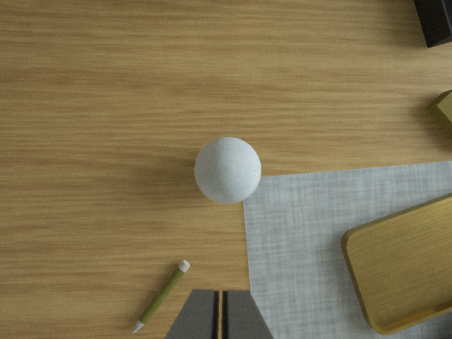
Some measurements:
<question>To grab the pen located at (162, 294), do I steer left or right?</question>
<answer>Left</answer>
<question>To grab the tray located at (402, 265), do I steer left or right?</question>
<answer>Right</answer>
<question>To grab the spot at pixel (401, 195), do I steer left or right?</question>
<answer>Right</answer>
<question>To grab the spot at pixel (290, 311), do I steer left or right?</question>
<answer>Right</answer>
